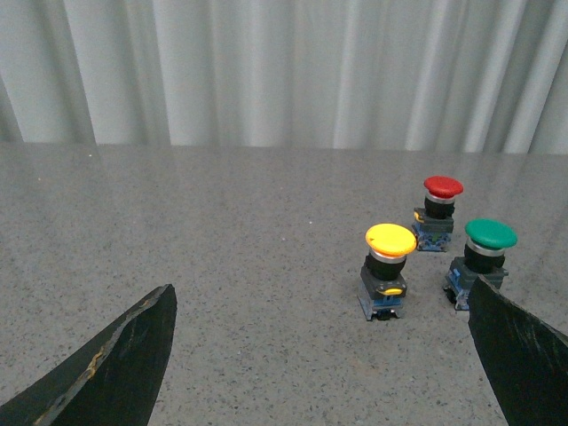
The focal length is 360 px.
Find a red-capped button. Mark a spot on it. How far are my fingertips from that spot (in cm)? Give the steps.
Where the fingertips would meet: pixel (314, 292), depth ≈ 10.2 cm
Red-capped button: pixel (442, 186), depth ≈ 35.2 cm
Ahead = object depth - fingertip depth = 35.2 - 10.2 = 25.0 cm
Right of the fingertips ≈ 15.0 cm
Down from the fingertips ≈ -5.3 cm
Total distance = √(ahead² + right² + down²) = √(25.0² + 15.0² + (-5.3)²) = 29.6 cm
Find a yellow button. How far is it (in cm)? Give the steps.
Location: (393, 240)
Edge pixels: (366, 240), (415, 240)
Apparent span = 415 - 366 = 49 px
True span ≈ 3.9 cm
Depth = focal length × true span / apparent span = 360 × 3.9 / 49 = 28.7 cm
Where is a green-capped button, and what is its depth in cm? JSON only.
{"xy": [492, 234], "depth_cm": 27.7}
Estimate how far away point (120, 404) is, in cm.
7.2
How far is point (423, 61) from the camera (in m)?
0.62
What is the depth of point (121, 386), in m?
0.07
